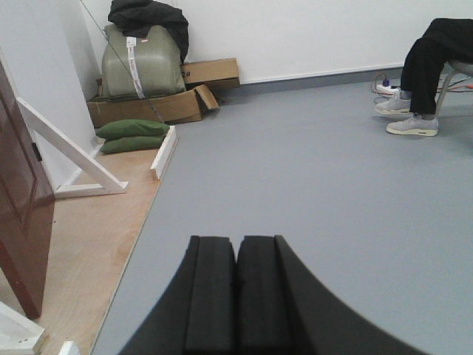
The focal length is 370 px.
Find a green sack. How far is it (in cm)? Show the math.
Position in the image: (120, 129)
Opposite edges: (96, 130), (168, 126)
Span in the image = √((168 - 96)² + (130 - 126)²) = 72 px
Actual span ≈ 47.5 cm
Distance from the camera = focal length · actual span / span in the image = 370 · 47.5 / 72 = 244.1 cm
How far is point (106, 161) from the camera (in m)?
2.404
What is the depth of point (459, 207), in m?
1.586
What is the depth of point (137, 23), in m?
2.858
